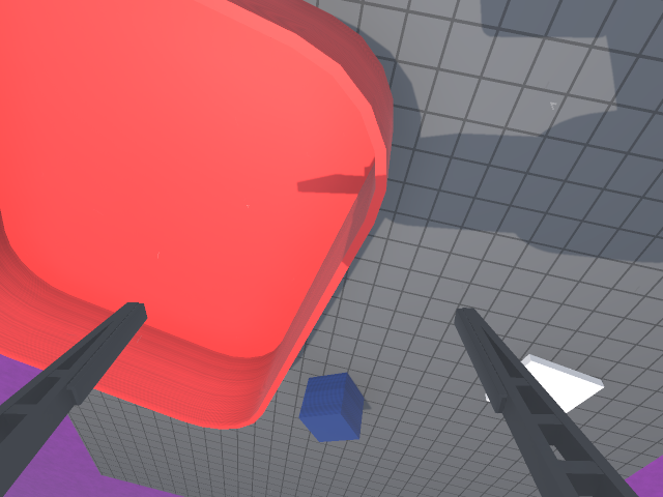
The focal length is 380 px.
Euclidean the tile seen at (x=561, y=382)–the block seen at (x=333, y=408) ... 17 cm.
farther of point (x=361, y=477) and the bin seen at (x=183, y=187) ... Point (x=361, y=477).
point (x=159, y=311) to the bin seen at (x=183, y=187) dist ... 13 cm.
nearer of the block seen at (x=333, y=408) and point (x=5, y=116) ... Point (x=5, y=116).
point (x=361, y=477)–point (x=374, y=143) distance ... 42 cm.
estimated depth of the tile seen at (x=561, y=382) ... 27 cm.
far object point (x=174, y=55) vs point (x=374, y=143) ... Point (x=174, y=55).
